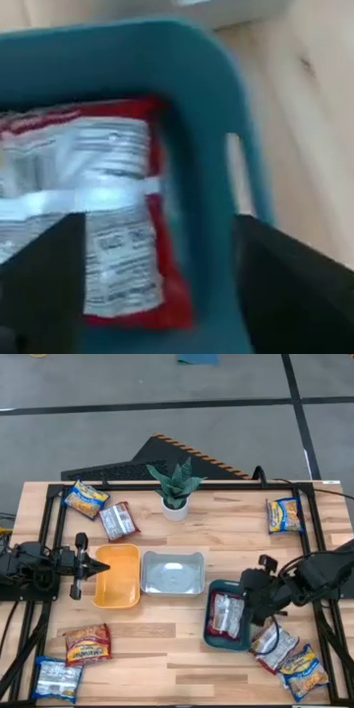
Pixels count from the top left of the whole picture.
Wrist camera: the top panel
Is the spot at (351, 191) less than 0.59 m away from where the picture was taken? yes
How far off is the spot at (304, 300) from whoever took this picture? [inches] The distance between the lens and the spot at (304, 300) is 3.0 in.
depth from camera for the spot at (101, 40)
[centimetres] Relative to the camera, the spot at (101, 40) sits at a depth of 19.5 cm.
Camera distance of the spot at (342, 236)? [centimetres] Seen from the camera, the spot at (342, 236) lies at a depth of 27.3 cm.
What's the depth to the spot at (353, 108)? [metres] Looking through the camera, the spot at (353, 108) is about 0.288 m away.
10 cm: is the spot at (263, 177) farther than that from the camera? yes
